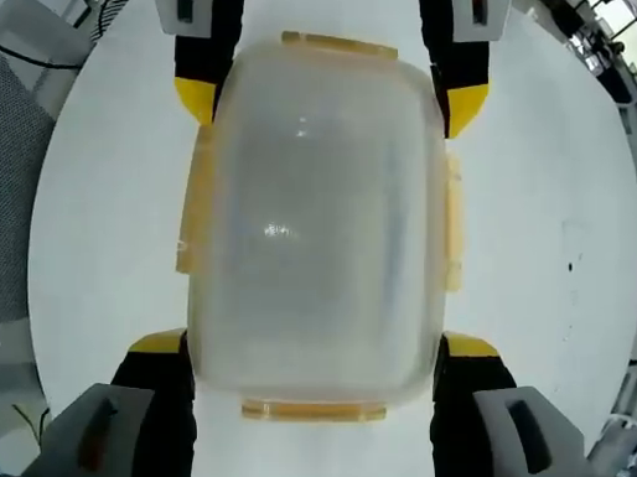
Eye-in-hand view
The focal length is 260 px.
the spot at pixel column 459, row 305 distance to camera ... 0.179 m.
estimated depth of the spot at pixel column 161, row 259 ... 0.158 m.
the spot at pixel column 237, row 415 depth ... 0.155 m.
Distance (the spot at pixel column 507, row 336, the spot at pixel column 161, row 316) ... 0.285 m.
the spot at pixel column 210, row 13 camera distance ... 0.059 m.
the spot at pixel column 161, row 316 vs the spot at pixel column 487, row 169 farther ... The spot at pixel column 487, row 169.
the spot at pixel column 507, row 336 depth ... 0.184 m.
